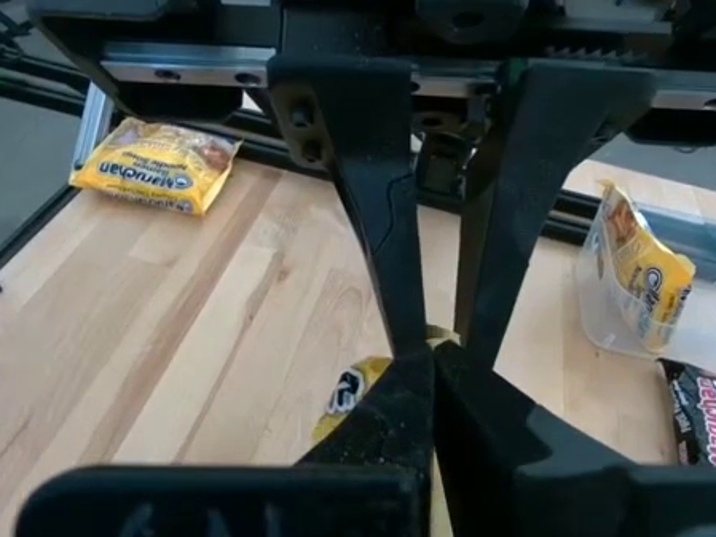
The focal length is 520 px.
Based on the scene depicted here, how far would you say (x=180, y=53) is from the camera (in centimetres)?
12.4

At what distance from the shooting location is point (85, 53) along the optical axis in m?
0.12

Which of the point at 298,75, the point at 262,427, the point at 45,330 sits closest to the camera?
the point at 298,75

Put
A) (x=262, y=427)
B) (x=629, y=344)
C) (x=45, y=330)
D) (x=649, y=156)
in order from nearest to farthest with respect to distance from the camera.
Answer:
(x=262, y=427) → (x=45, y=330) → (x=629, y=344) → (x=649, y=156)

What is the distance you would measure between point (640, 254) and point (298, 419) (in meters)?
0.31

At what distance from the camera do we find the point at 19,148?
1.85 m

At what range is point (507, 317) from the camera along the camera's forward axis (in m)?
0.12

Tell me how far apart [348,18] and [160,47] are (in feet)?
0.15

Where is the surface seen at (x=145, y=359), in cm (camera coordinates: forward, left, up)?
(42.1, 17.2, -7.4)

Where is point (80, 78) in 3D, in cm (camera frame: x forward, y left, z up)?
(64.9, 34.6, 23.7)

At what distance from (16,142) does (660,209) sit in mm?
2058

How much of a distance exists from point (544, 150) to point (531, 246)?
0.02m

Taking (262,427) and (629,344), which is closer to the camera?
(262,427)

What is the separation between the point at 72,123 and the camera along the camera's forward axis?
197.5 cm

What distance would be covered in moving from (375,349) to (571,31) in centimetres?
36.2

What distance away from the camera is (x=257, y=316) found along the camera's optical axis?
1.518 ft

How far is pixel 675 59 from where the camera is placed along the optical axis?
0.12 metres

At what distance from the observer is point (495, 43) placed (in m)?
0.12

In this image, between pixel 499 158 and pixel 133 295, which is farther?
pixel 133 295

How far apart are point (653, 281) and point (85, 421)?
45.8 cm

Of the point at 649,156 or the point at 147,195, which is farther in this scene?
the point at 649,156

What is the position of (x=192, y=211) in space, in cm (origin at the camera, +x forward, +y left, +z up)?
(52.9, 16.8, 5.8)

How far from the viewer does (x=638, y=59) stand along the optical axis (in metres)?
0.12
